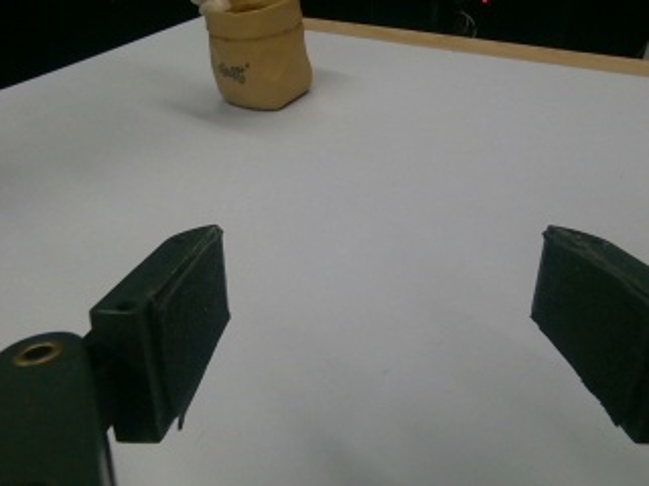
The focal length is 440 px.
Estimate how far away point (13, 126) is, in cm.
39.3
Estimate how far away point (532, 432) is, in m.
0.15
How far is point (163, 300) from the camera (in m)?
0.07
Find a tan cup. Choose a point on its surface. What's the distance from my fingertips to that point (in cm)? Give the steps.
Where the fingertips would meet: pixel (380, 268), depth ~ 11.2 cm
Tan cup: pixel (258, 55), depth ~ 33.3 cm
Forward = object depth - fingertip depth = 33.3 - 11.2 = 22.1 cm
Right of the fingertips ~ -7.5 cm
Down from the fingertips ~ -14.9 cm
Straight-line distance = sqrt(forward**2 + right**2 + down**2) = sqrt(22.1**2 + (-7.5)**2 + (-14.9)**2) = 27.7 cm
